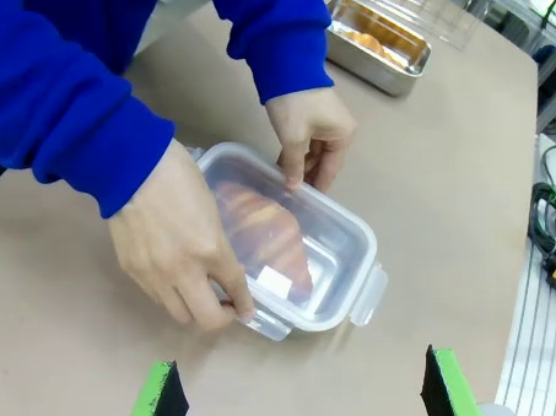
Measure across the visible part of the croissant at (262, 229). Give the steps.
Real size ≈ 13.0 cm
Edge pixels: (240, 185), (299, 302)
Size in pixels = √((299 − 240)² + (302 − 185)²) = 131 px
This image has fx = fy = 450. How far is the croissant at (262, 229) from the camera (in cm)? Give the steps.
Depth = focal length × real size / size in pixels = 450 × 13.0 / 131 = 44.7 cm
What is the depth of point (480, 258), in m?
0.545
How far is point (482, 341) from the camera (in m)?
0.484
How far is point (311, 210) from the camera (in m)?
0.449
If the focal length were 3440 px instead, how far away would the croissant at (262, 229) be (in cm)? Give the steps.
Depth = focal length × real size / size in pixels = 3440 × 13.0 / 131 = 341.4 cm
